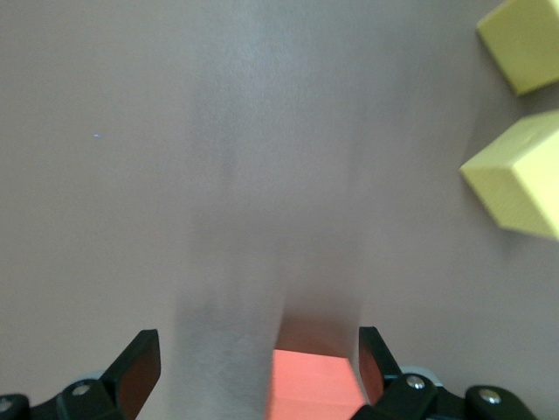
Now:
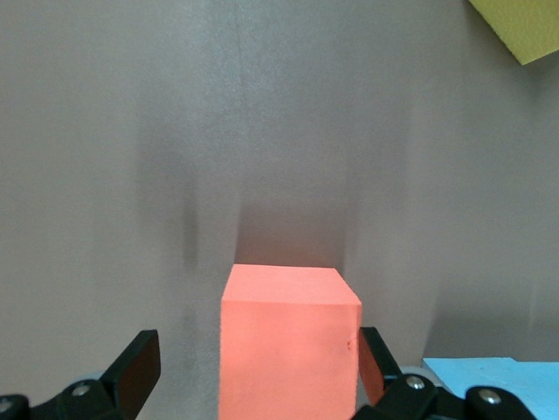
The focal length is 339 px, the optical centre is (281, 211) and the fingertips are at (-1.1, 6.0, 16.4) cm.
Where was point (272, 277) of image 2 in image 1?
[303, 369]
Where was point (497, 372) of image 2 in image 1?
out of view
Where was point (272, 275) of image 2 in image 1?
[304, 365]
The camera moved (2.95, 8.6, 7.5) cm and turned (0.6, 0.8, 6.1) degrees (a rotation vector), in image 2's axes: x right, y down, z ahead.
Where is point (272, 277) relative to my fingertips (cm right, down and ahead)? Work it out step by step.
In image 1: (303, 369)
Lens distortion: small
Without the rotation = (303, 369) rotated by (-0.6, -0.8, -6.1) degrees = (315, 370)
Parallax in y = 370 - 277 = 93 px
Pixels from centre = 370 - 211 = 159 px
Depth = (focal length · move down - pixels from centre · move ahead) / parallax = (339 · 8.6 - 159 · 7.5) / 93 = (2915.4 - 1192.5) / 93 = 1722.9 / 93 = 18.5 cm
Right of the camera = (x - centre x) · depth / focal length = (272 - 281) · 18.5 / 339 = -0.5 cm
Down from the camera = (y - centre y) · depth / focal length = (277 - 211) · 18.5 / 339 = 3.6 cm
Offset = (right, down, depth) - fingertips = (-0.5, 3.6, 18.5) - (-1.1, 6.0, 16.4) = (0.6, -2.4, 2.1) cm
Would closing now pinch that exact spot? no
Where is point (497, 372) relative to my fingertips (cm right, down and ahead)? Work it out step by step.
In image 1: out of view, so can't triangulate
Depth by eye ≈ 20.1 cm
Right of the camera ≈ 13.0 cm
Down from the camera ≈ 9.7 cm
Offset = (right, down, depth) - fingertips = (13.0, 9.7, 20.1) - (-1.1, 6.0, 16.4) = (14.1, 3.7, 3.7) cm
Would closing now pinch that exact spot? no
